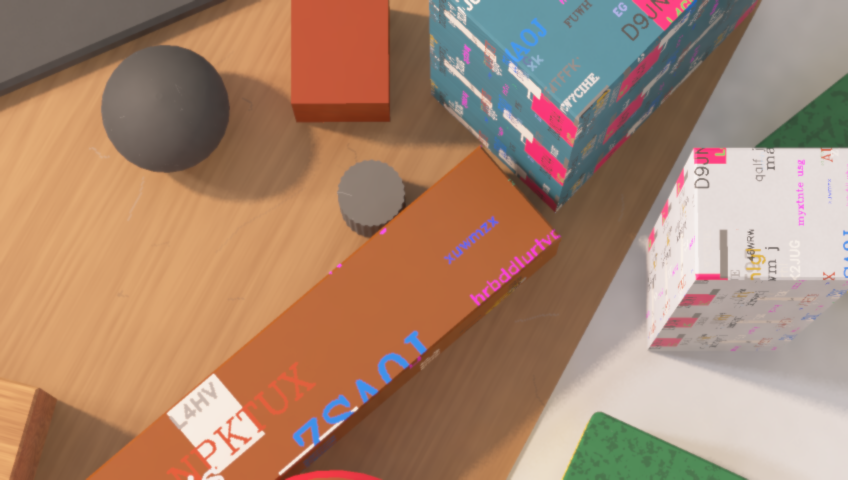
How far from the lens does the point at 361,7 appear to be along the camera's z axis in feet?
3.015

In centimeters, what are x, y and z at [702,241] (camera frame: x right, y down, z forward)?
(7.6, 0.0, 75.6)

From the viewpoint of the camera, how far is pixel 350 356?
0.896 m

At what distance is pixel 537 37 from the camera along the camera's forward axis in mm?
781

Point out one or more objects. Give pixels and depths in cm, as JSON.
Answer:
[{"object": "block", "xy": [340, 60], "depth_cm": 91.6}, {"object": "box", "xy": [747, 249], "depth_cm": 75.6}]

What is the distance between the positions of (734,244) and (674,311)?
0.074m

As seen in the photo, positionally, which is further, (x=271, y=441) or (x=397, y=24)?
(x=397, y=24)

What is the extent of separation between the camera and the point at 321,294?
899 millimetres

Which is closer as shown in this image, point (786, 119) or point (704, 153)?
point (704, 153)

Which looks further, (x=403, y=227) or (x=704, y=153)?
(x=403, y=227)

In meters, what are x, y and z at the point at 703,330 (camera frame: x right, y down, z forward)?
(0.088, 0.029, 0.875)

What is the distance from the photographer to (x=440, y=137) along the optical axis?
946mm

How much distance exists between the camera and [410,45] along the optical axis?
95.1cm

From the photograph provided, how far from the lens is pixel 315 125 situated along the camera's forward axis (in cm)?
94.7

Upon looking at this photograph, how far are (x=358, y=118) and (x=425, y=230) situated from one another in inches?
2.32

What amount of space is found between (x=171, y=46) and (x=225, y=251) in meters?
0.073

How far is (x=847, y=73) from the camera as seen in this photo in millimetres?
922

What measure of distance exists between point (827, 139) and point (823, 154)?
161mm
